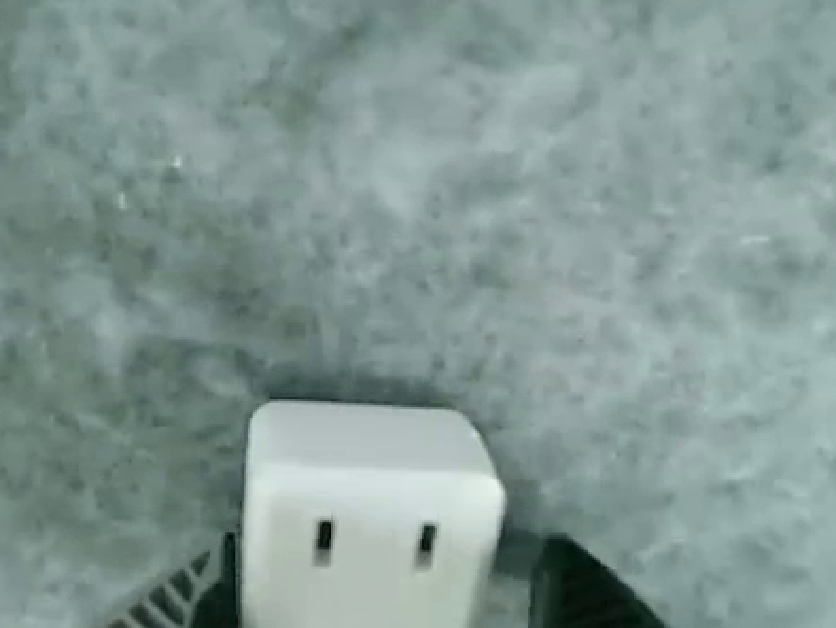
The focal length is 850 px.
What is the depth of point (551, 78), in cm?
9.5
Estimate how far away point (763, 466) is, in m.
0.123
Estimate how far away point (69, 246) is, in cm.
10.1
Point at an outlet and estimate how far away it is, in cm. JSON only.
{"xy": [371, 502], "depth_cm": 10.1}
